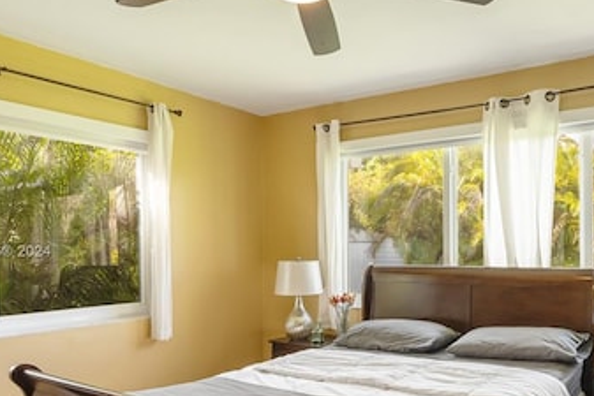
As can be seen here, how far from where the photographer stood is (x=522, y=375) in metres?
2.19

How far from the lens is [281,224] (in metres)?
4.78

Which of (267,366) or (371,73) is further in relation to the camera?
(371,73)

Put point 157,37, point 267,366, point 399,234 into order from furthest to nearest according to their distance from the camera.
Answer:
point 399,234 > point 157,37 > point 267,366

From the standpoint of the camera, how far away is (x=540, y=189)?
3.15m

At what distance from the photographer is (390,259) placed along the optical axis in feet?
13.4

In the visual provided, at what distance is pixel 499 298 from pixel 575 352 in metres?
0.67

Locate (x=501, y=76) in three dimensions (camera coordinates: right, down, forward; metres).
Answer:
(1.42, -0.84, 3.53)

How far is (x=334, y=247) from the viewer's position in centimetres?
422

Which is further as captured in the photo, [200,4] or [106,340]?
[106,340]

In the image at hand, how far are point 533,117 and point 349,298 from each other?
183 centimetres

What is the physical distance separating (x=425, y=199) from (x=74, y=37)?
2.47 metres

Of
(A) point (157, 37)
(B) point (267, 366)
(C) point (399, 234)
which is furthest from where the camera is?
(C) point (399, 234)

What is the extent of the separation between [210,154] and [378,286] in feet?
5.84

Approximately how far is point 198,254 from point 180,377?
961 mm

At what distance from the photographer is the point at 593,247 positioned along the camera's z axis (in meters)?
3.08

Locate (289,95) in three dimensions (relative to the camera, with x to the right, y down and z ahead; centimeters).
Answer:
(-2, -80, 438)

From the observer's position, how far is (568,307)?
2.81 meters

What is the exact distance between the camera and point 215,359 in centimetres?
437

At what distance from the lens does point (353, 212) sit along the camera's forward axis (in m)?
4.37

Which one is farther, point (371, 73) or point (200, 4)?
point (371, 73)

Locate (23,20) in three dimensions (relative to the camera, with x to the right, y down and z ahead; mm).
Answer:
(-1406, -922, 3206)

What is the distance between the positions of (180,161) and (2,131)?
1.16 m
